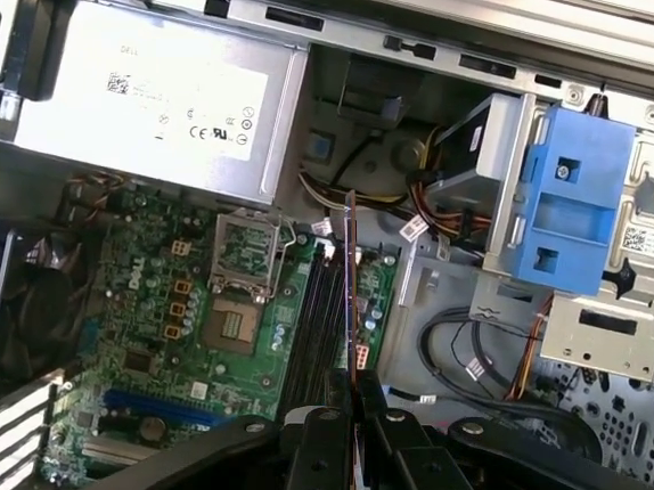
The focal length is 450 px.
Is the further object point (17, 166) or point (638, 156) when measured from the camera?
point (17, 166)

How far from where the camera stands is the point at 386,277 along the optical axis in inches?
14.27

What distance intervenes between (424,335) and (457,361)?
33 millimetres

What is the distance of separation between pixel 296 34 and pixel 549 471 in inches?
7.62

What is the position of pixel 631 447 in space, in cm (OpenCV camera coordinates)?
(18.8, 12.5, 27.8)

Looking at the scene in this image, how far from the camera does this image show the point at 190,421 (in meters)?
0.36

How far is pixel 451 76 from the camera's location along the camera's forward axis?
0.21 meters

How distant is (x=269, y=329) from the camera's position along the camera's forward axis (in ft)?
1.18

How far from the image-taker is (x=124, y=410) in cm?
35.9

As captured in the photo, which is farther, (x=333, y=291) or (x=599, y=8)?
(x=333, y=291)

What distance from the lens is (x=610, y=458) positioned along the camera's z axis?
29.3cm

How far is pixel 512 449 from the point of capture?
3.93 inches

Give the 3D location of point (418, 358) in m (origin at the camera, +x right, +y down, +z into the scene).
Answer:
(0.076, 0.094, 0.376)

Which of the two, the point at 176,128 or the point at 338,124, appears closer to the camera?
the point at 176,128

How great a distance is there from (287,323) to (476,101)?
215mm

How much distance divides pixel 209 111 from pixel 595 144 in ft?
0.60

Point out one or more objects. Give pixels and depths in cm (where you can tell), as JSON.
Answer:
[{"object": "ram", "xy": [351, 296]}, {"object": "processor socket", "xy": [239, 305], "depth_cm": 35.8}]

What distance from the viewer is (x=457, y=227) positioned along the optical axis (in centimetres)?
33.8
